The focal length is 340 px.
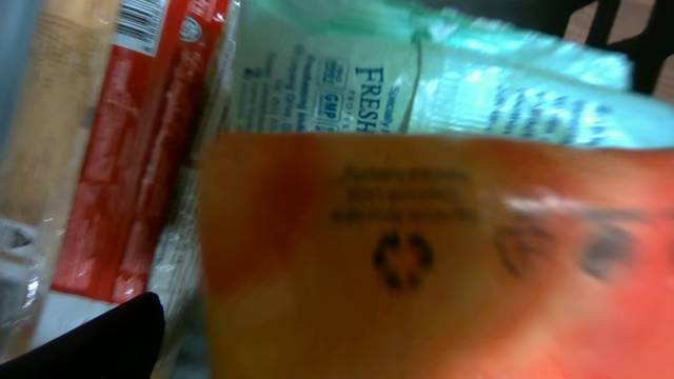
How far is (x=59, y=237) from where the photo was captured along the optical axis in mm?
113

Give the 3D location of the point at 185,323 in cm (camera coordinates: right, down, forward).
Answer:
(-6.1, 5.3, 13.5)

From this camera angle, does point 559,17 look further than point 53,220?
Yes

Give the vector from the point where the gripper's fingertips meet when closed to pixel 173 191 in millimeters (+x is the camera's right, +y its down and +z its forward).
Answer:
(-56, -34, 21)

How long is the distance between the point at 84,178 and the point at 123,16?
0.05m

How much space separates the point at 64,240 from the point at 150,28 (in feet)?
0.25

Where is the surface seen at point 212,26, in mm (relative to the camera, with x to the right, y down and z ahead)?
(-42, -54, 112)

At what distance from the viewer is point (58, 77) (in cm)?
11.5

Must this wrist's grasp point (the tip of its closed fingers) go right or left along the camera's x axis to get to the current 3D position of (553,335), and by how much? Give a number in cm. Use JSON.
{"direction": "right", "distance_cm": 4.9}

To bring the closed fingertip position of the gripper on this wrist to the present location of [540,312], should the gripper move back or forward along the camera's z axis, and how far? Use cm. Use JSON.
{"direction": "back", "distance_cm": 1.8}

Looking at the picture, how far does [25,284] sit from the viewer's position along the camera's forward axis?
116 millimetres

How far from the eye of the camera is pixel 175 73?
11.1cm

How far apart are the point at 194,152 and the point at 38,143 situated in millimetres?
53

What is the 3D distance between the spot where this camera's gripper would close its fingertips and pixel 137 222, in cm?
7.3

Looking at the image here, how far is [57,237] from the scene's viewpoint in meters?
0.11

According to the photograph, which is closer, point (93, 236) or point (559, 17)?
point (93, 236)

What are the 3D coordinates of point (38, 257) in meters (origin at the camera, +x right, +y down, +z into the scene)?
(-0.102, 0.023, 0.114)

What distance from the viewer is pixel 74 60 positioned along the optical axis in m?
0.11

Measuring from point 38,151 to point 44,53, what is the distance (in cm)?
3.4

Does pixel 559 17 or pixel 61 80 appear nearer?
pixel 61 80

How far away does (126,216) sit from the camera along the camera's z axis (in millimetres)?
113

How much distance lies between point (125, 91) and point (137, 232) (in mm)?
47

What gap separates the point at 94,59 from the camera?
111 millimetres

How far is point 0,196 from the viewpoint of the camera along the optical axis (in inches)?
4.71

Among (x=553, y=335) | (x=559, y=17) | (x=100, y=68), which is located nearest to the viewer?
(x=553, y=335)

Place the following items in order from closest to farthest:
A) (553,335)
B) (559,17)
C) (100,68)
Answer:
(553,335) < (100,68) < (559,17)

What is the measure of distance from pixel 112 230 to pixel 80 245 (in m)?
0.01
